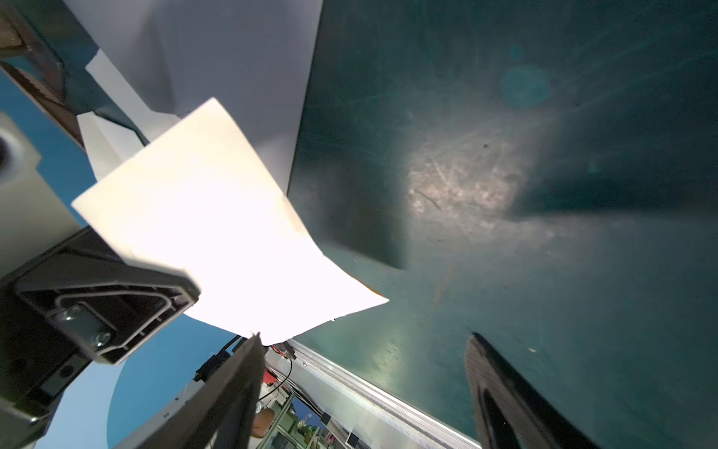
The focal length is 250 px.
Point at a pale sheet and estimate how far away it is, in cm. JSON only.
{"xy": [193, 211], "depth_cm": 11.1}
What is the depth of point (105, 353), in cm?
13.8
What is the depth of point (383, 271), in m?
0.175
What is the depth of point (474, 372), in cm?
8.9
